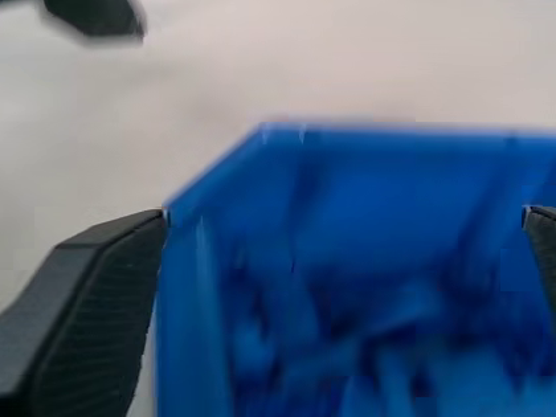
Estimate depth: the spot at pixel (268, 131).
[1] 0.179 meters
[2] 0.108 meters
1

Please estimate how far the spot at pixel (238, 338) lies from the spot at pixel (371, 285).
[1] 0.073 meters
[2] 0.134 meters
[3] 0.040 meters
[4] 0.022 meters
1

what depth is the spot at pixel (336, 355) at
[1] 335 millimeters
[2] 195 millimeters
2

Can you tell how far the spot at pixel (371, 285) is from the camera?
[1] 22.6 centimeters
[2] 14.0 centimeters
1

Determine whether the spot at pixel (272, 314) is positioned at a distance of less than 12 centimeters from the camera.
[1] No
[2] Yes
1

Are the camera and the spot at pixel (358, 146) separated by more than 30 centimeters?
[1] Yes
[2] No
2

